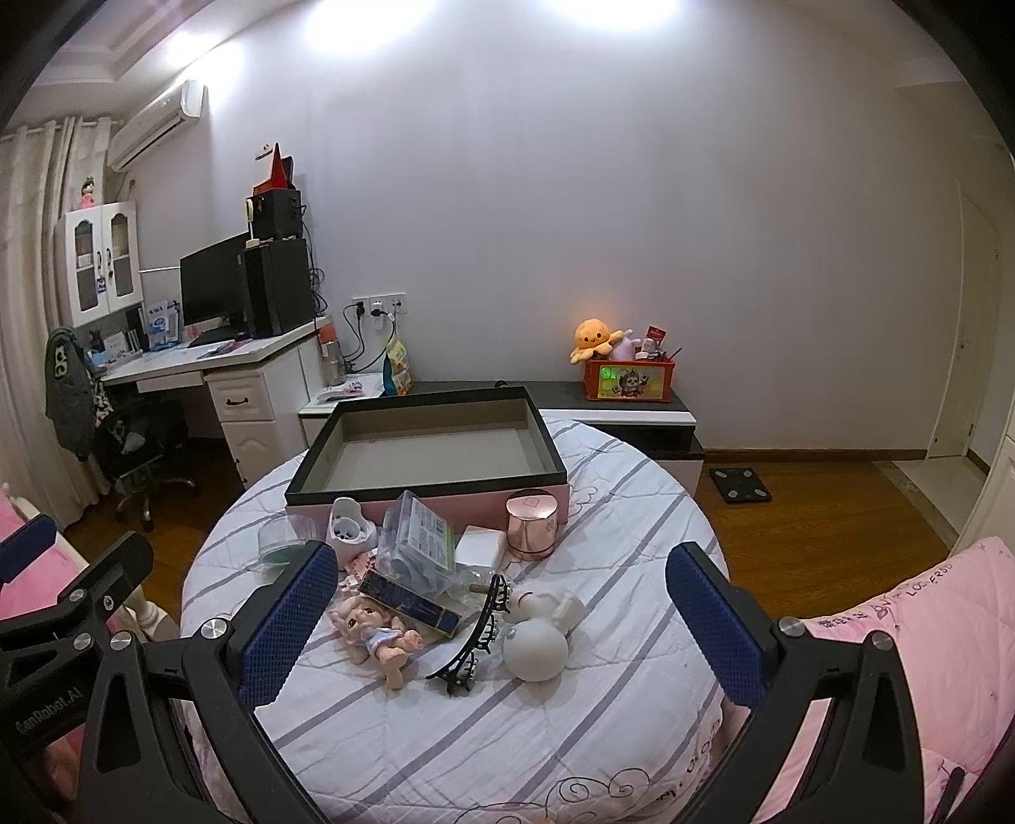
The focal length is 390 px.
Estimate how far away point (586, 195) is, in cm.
127.2
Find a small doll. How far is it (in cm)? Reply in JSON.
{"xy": [374, 630], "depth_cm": 24.0}
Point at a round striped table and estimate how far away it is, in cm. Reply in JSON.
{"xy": [444, 716], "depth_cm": 20.8}
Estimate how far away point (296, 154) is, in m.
1.230
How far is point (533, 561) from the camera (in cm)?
34.2
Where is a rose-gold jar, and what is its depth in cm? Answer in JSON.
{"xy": [531, 523], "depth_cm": 32.8}
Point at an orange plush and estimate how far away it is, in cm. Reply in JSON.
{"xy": [592, 336], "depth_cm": 136.5}
